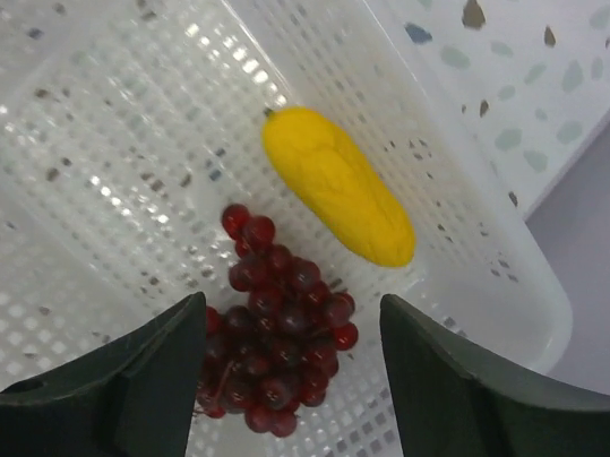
the spot at pixel column 394, row 433 range from camera (inches) = 10.6
the white tray @ column 95, row 143 range from camera (inches) = 11.2
the long yellow fruit @ column 338, row 198 range from camera (inches) = 10.3
the spot at pixel column 233, row 431 range from camera (inches) = 12.8
the spot at pixel column 62, row 210 range from camera (inches) = 11.5
the spot at pixel column 463, row 299 range from camera (inches) = 11.8
the spot at pixel column 190, row 212 camera distance (inches) = 11.9
farther from viewpoint the spot at pixel column 518, row 121 vs the spot at pixel column 404, row 419 = spot at pixel column 518, row 121
